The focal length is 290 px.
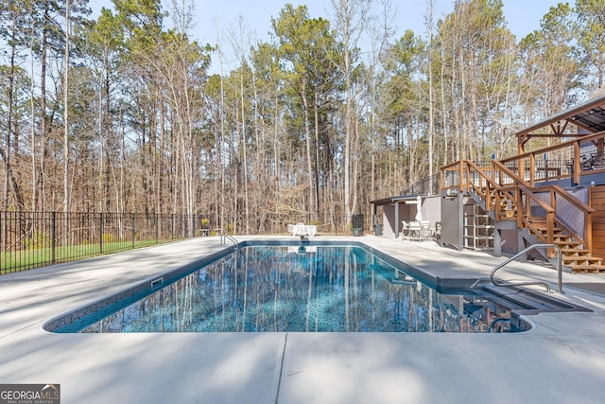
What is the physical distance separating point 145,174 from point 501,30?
2095 centimetres

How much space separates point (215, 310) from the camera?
4250 millimetres

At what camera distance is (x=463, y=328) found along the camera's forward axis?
3389 millimetres

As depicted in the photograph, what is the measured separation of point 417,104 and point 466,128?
3.10m

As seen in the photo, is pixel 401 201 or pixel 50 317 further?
pixel 401 201

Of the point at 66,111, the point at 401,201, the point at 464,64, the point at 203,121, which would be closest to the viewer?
the point at 66,111

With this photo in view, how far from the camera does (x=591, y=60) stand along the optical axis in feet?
49.8

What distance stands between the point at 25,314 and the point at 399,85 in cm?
2052

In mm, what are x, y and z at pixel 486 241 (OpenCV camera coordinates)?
(5964, 1288, 9367)

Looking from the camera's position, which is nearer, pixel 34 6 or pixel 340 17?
pixel 34 6

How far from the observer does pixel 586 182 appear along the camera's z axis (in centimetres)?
619

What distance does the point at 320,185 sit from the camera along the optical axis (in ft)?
73.9

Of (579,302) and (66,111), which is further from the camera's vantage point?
(66,111)

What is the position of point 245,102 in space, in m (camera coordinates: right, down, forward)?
(-3.78, -6.56, 19.08)

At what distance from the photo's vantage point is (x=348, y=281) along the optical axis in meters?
6.23

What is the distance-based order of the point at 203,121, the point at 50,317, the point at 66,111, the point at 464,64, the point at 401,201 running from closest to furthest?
the point at 50,317, the point at 66,111, the point at 401,201, the point at 464,64, the point at 203,121

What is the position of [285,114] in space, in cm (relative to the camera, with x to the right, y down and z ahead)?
(-123, -614, 2038)

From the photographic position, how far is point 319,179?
22.3 metres

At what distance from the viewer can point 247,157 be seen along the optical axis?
2033 centimetres

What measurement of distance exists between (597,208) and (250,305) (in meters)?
7.02

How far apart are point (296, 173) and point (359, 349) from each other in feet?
62.6

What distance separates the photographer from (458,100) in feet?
55.9

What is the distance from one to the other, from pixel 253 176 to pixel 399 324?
665 inches
